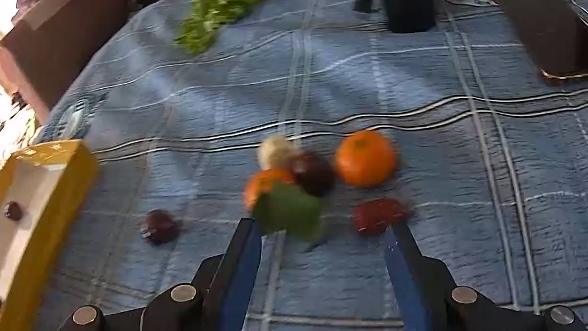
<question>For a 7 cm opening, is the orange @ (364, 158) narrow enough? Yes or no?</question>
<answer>Yes.</answer>
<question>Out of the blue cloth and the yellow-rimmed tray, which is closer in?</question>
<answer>The blue cloth.</answer>
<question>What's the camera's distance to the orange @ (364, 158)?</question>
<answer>21.2 cm.</answer>
